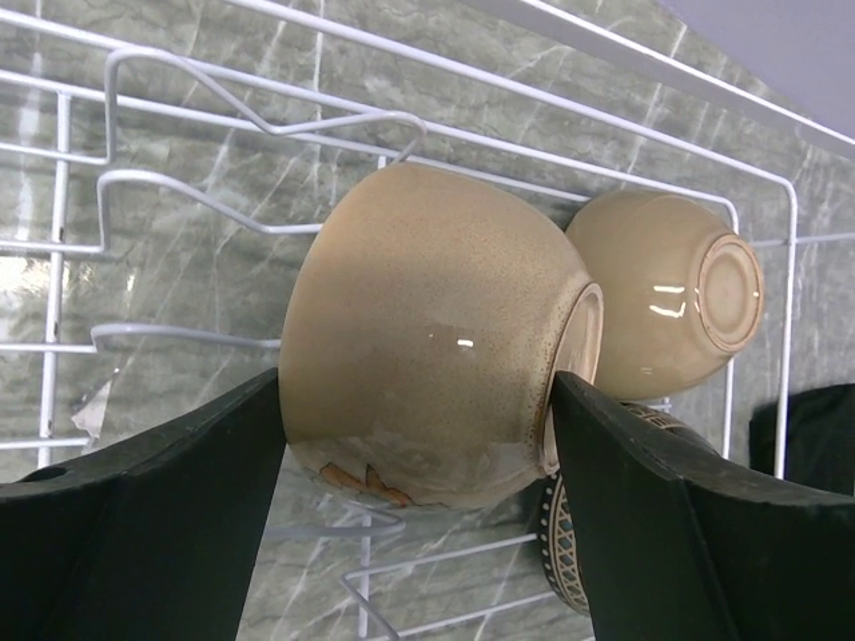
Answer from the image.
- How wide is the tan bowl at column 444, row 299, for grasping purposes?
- roughly 0.067m
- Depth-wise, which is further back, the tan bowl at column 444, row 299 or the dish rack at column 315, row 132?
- the dish rack
